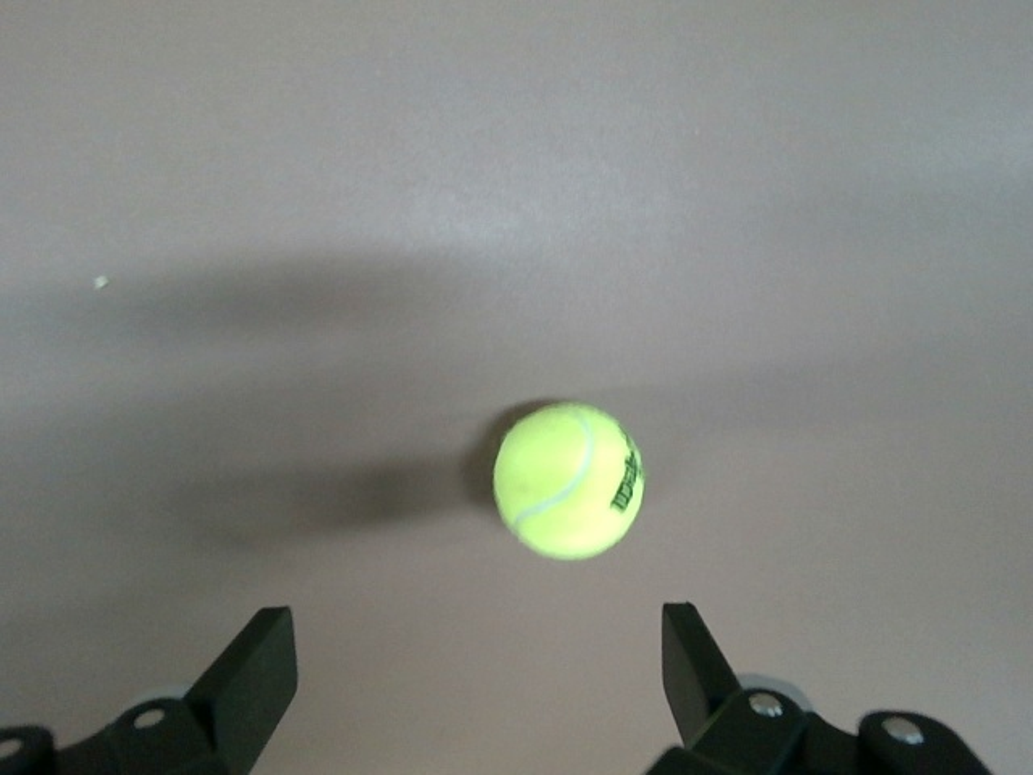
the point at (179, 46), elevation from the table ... 0 millimetres
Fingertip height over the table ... 148 millimetres
